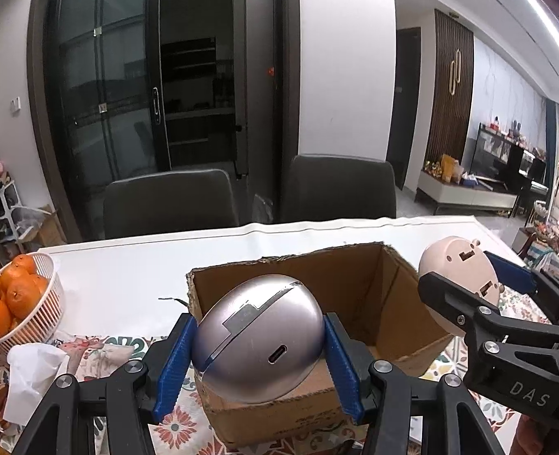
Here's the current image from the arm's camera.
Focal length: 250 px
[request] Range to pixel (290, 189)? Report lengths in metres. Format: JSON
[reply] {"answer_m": 0.784}
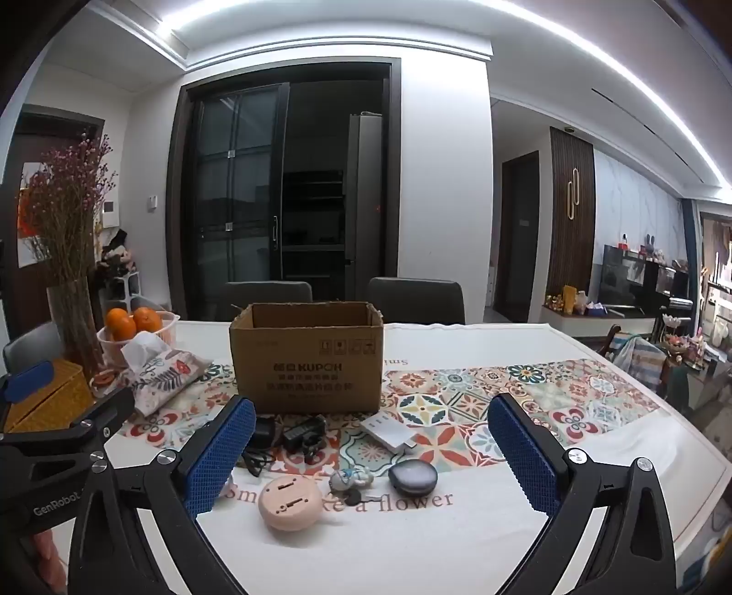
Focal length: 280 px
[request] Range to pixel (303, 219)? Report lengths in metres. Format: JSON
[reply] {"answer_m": 3.092}
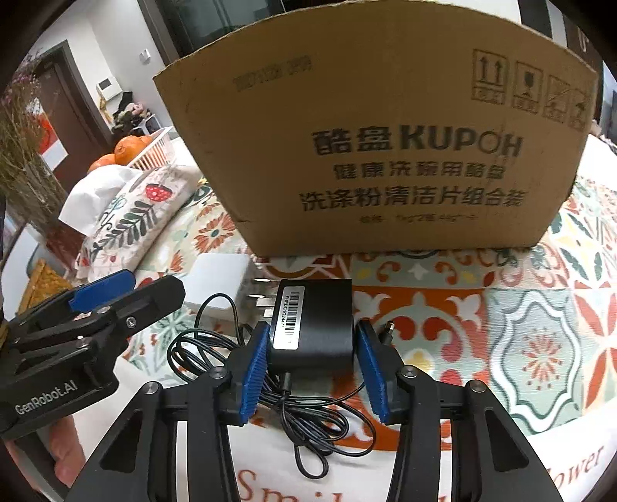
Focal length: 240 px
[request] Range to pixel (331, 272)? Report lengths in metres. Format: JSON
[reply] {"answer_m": 0.164}
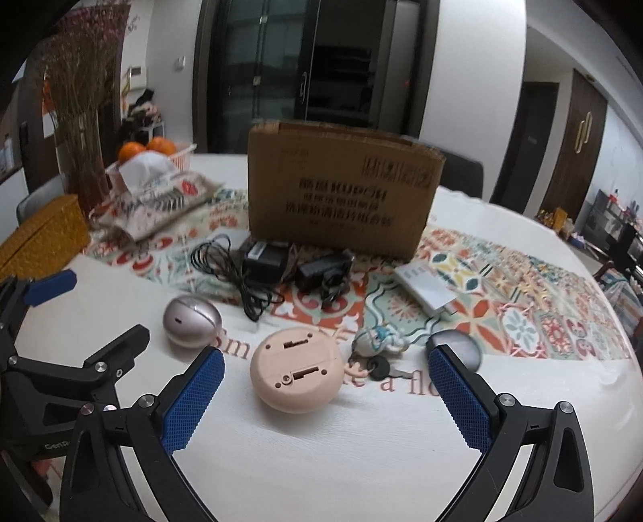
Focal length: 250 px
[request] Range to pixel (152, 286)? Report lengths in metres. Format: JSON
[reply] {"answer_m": 0.247}
